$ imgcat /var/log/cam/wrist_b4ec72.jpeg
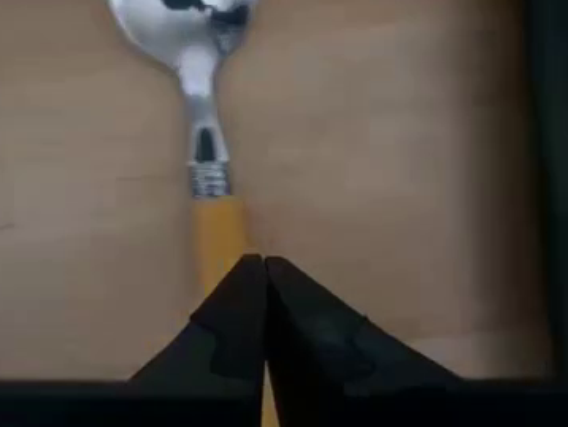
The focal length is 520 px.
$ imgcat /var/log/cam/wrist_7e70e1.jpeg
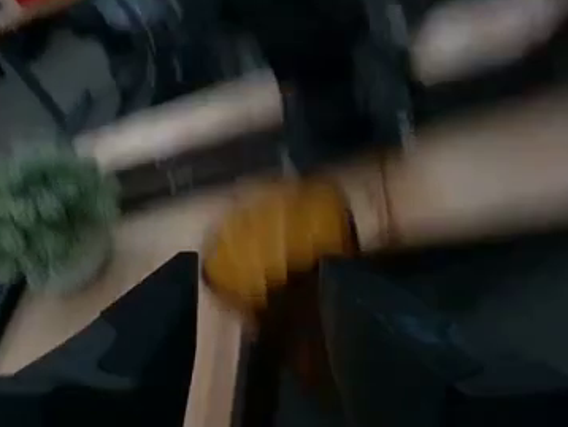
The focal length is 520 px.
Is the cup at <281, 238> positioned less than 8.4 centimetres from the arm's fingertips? No.
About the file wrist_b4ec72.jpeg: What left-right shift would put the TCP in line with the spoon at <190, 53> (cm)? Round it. Left: 2 centimetres.
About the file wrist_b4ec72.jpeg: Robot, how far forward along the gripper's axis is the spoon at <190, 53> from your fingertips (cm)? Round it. 5 centimetres.
